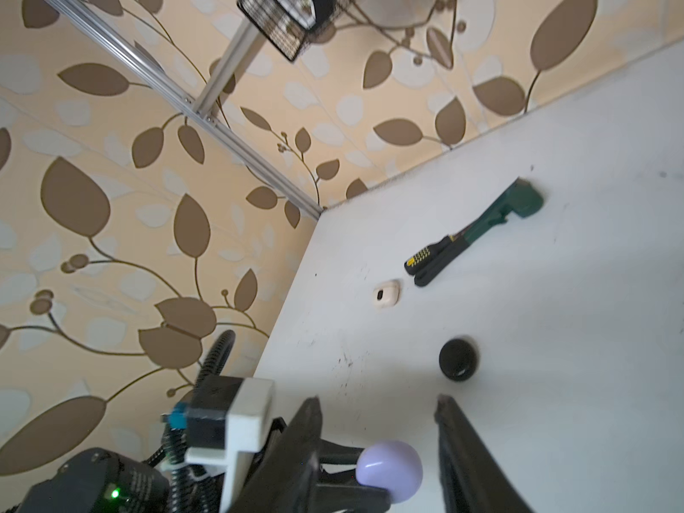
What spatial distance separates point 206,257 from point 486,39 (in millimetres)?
761

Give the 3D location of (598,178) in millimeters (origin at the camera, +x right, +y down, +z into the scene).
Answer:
(333, -95, 332)

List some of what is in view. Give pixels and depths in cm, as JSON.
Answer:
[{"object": "cream case", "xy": [387, 293], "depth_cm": 49.3}]

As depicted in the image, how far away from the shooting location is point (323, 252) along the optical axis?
80.7 centimetres

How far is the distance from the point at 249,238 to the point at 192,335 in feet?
0.902

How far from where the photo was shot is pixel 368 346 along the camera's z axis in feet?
1.633

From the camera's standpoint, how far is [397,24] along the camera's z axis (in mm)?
480

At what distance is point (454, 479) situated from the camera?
0.230 ft

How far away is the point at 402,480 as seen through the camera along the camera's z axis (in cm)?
20.5

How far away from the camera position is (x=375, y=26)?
0.495 meters

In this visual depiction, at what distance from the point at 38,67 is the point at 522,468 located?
103.1cm

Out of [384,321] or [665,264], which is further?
[384,321]

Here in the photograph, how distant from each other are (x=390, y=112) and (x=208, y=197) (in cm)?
52.4

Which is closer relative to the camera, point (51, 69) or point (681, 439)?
point (681, 439)

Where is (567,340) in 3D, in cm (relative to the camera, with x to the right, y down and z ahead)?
(23.9, 8.4, 27.8)

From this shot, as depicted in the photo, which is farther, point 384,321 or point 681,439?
point 384,321

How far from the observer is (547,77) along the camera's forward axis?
451mm

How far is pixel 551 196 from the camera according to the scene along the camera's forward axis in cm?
36.9
